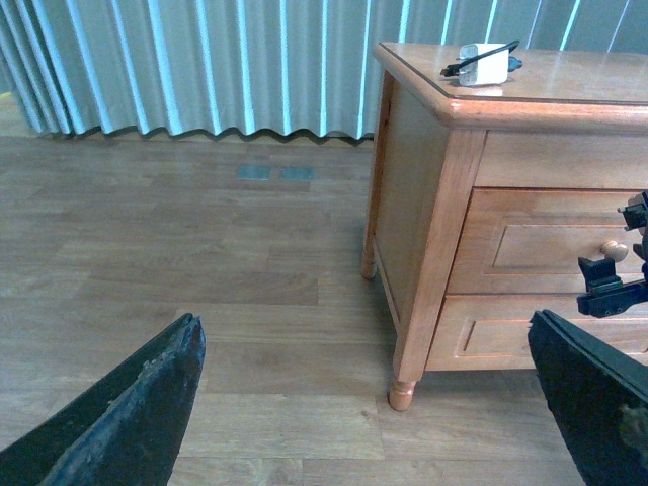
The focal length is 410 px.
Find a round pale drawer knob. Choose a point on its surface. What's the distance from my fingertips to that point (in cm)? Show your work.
Where the fingertips would meet: pixel (364, 322), depth ≈ 10.2 cm
Round pale drawer knob: pixel (613, 250), depth ≈ 48.2 cm
Forward = object depth − fingertip depth = 48.2 − 10.2 = 38.0 cm
Right of the fingertips ≈ 33.8 cm
Down from the fingertips ≈ -1.6 cm
Total distance = √(forward² + right² + down²) = √(38.0² + 33.8² + (-1.6)²) = 50.9 cm
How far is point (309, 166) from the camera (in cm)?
157.9
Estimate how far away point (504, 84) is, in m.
0.43
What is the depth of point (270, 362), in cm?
75.9
